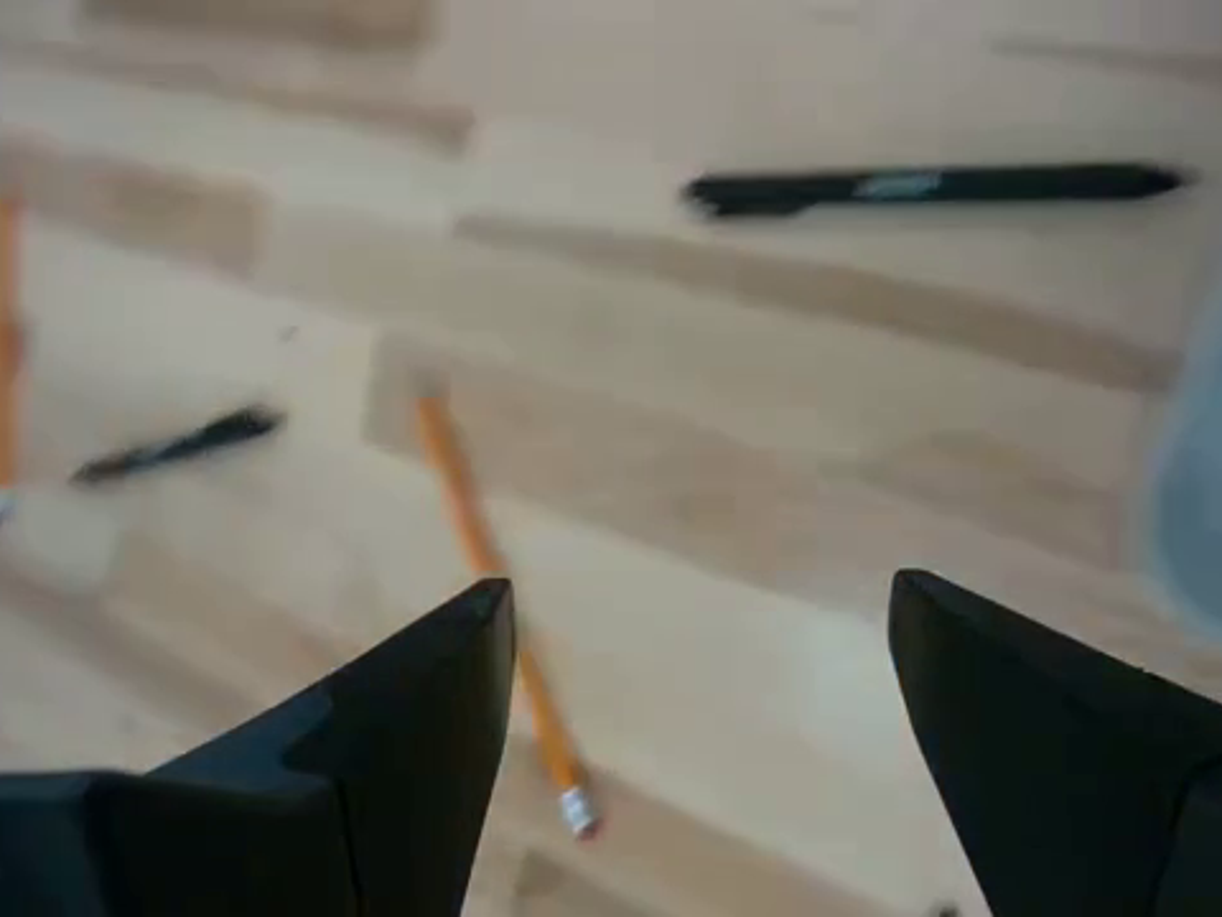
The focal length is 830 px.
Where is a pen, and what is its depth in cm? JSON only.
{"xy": [935, 187], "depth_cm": 24.2}
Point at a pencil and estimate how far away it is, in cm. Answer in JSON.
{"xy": [472, 528], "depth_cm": 32.4}
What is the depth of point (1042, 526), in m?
0.241
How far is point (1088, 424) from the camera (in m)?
0.234
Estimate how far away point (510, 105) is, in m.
0.301
